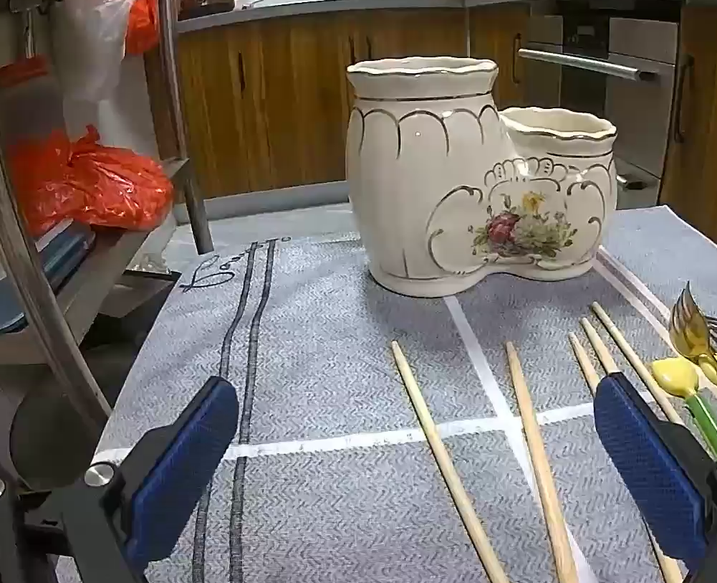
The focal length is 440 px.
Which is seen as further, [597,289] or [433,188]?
[597,289]

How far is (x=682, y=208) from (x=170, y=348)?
0.75 metres

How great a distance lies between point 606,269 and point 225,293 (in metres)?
0.26

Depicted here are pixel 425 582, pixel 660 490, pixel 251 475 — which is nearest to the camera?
pixel 660 490

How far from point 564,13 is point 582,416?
1.01 metres

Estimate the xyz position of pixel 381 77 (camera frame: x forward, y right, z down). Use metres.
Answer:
(0.198, 0.009, -0.104)

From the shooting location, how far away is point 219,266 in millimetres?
314

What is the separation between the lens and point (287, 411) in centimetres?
19.6

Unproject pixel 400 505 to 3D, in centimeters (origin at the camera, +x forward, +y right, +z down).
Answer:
(15.0, 1.4, 8.0)

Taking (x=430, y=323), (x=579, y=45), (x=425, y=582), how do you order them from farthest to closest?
(x=579, y=45), (x=430, y=323), (x=425, y=582)

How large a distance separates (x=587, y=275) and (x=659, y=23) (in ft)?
2.02

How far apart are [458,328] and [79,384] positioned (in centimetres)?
36.9

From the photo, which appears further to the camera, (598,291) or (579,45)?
(579,45)

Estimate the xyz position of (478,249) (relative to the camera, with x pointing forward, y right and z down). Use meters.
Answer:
(0.247, 0.069, -0.024)

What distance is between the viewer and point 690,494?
0.182 feet

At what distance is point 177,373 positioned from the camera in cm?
22.0

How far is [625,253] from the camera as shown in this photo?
28.2 cm

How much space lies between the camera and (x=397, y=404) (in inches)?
7.70

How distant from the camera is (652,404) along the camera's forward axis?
0.17 m

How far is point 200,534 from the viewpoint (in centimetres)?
14.2

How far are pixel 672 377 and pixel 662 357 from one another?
0.02 m

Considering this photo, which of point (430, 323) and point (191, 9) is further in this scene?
point (191, 9)

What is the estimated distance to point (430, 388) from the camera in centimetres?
20.0
